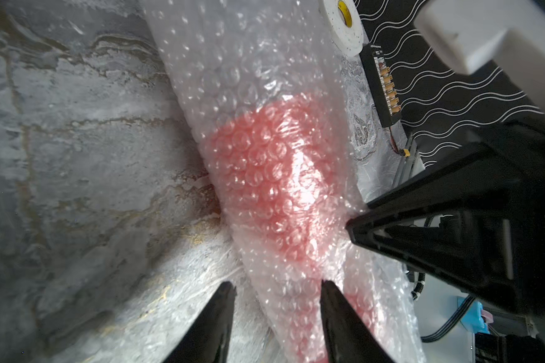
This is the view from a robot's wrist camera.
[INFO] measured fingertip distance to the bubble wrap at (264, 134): 0.08m
